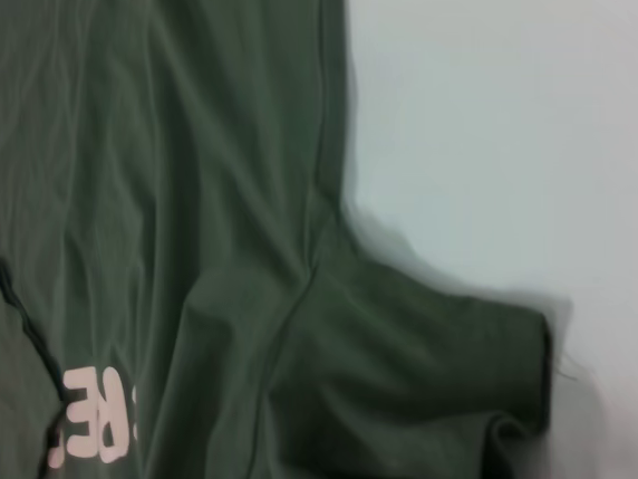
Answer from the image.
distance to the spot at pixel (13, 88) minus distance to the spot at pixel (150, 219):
17.7 cm
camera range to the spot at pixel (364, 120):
27.1 cm
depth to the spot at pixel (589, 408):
19.7 cm
